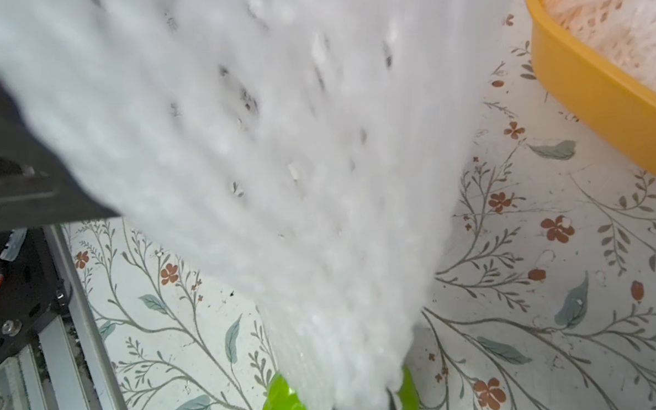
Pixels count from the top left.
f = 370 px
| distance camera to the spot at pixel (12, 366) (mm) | 317 |
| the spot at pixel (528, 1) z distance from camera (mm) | 197 |
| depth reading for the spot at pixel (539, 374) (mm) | 188 |
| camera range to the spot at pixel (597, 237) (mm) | 200 |
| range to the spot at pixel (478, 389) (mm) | 196 |
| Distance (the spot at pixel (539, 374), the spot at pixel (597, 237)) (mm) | 81 |
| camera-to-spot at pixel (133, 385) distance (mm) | 275 |
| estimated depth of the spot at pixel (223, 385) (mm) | 250 |
